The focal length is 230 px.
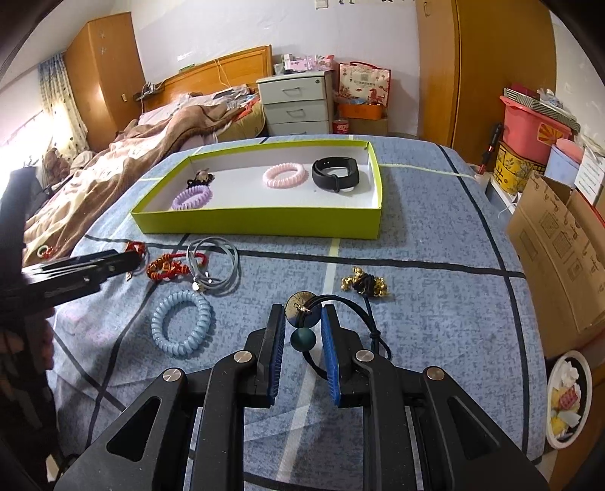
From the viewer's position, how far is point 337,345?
82mm

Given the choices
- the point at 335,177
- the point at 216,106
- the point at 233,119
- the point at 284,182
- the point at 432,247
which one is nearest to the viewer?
the point at 432,247

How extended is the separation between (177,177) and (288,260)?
23.9cm

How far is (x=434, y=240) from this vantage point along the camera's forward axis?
17.7 centimetres

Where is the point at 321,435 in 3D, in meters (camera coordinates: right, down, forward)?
(0.011, 0.097, 0.096)

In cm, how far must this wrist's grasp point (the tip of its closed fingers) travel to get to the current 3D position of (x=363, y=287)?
4.8

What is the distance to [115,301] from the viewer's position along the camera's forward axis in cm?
17.4

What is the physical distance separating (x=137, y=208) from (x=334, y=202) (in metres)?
0.234

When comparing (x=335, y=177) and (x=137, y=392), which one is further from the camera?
(x=335, y=177)

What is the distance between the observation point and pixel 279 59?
1242mm

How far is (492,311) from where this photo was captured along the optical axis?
0.404 feet

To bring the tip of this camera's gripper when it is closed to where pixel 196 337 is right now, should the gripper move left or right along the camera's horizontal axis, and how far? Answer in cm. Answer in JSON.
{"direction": "left", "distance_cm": 7.1}

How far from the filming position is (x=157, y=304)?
6.52 inches

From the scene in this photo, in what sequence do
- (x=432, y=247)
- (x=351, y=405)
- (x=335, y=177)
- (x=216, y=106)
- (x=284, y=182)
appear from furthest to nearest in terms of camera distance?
1. (x=216, y=106)
2. (x=284, y=182)
3. (x=335, y=177)
4. (x=432, y=247)
5. (x=351, y=405)

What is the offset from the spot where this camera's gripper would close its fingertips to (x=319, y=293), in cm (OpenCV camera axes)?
(1.2, -0.9, 3.1)

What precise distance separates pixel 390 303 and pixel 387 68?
1725 mm

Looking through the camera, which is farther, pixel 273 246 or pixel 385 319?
pixel 273 246

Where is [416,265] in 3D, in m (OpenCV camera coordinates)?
(0.089, 0.009, 0.163)

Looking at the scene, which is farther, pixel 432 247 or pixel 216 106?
pixel 216 106

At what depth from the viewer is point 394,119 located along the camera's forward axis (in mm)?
1414

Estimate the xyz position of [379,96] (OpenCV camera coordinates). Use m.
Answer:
(0.508, -1.025, 1.197)

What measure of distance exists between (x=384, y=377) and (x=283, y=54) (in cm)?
187.3

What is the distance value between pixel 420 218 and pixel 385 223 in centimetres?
3.8

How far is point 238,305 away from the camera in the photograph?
16.1 centimetres

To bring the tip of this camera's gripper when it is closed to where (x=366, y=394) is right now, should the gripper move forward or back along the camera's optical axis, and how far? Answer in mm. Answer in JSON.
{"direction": "back", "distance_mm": 68}

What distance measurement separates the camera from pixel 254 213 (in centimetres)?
18.9

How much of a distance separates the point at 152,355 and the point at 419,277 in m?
0.207
